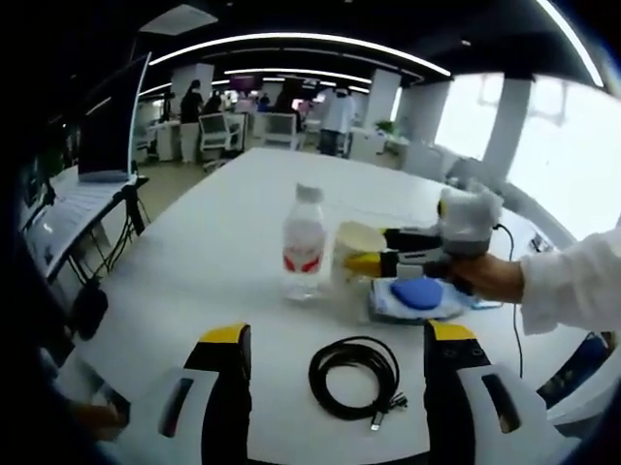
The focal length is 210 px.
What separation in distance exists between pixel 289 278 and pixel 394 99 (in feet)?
19.086

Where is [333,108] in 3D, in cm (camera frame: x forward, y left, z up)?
(223.8, -3.3, 165.4)

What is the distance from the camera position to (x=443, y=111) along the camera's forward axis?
325.9cm

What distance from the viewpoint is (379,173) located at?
0.942 m

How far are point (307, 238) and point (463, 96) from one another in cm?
440.8

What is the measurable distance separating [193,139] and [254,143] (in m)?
1.240

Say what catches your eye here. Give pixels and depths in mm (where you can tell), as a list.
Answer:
- water bottle [305,242]
- coiled black cable [355,378]
- white counter [213,252]: 347 mm

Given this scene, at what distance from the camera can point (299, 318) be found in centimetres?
27.7

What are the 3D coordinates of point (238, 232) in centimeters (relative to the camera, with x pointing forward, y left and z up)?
(40.9, 19.7, 1.6)

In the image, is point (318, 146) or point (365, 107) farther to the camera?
point (365, 107)

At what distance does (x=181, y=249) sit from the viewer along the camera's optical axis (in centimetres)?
33.1

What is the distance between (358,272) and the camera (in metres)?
0.247

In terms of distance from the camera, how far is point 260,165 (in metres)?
0.775

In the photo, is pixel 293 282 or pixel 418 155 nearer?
pixel 293 282

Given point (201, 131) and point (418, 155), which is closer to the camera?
point (418, 155)

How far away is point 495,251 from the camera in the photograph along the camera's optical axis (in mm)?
560

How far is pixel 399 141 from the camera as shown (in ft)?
9.287

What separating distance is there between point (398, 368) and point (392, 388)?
0.095 feet
